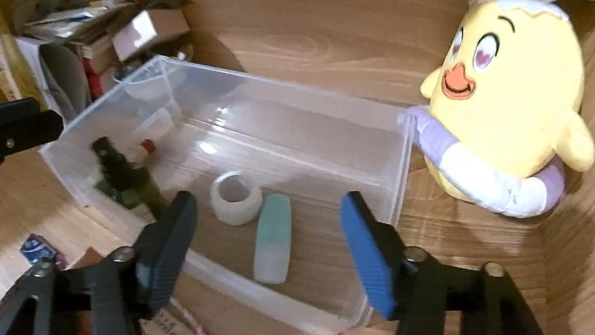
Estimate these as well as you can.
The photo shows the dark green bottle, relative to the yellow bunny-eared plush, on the left.
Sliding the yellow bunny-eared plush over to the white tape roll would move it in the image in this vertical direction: down.
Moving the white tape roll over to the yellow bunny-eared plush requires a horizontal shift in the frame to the right.
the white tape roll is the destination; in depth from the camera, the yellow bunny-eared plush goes farther
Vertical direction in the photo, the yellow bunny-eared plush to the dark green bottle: down.
